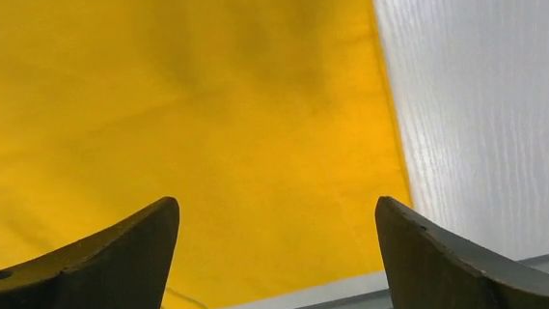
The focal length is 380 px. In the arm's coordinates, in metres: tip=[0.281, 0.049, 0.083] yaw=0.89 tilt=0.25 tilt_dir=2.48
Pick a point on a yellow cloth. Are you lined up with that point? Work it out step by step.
Yellow cloth: pixel (192, 59)
Spot straight below the gripper: (278, 123)
Gap right in the picture ~ -0.038 m
Gap up in the picture ~ 0.036 m
Picture right, in the arm's axes = (cos(yaw), sin(yaw)) = (cos(0.89), sin(0.89)) = (0.629, 0.777)
Picture up, in the arm's axes = (-sin(yaw), cos(yaw)) = (-0.777, 0.629)
Move = gap right * picture right + gap up * picture up = -0.038 * (0.629, 0.777) + 0.036 * (-0.777, 0.629) = (-0.052, -0.007) m
Target = tip + move = (0.281, 0.049) + (-0.052, -0.007) = (0.229, 0.042) m
Length of the move = sqrt((-0.052)**2 + (-0.007)**2) = 0.052 m
Lined up (within 0.02 m)? 0.052 >= 0.02, so no
